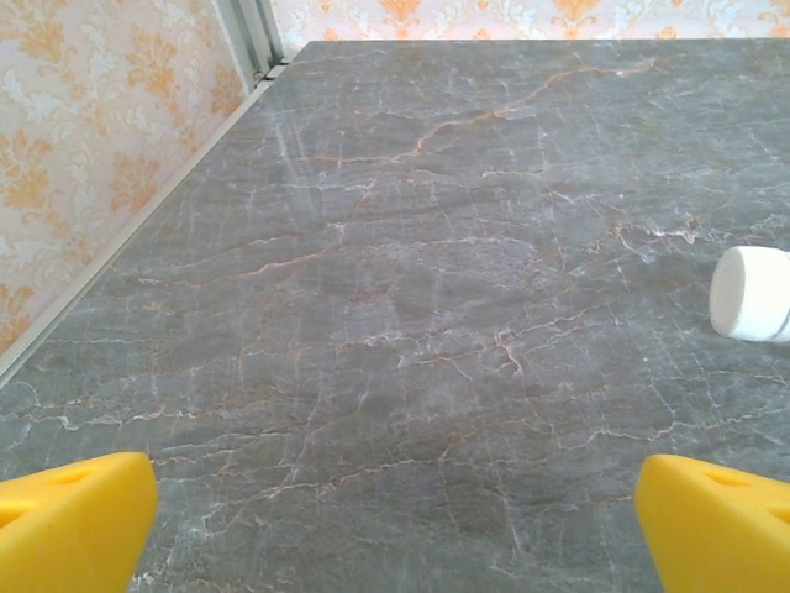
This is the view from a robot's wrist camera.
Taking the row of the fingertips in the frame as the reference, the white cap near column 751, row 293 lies above it.
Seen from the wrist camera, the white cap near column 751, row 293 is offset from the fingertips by 5 inches right.
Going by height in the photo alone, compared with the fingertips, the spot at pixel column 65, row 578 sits lower.
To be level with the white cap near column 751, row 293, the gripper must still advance 3 inches.
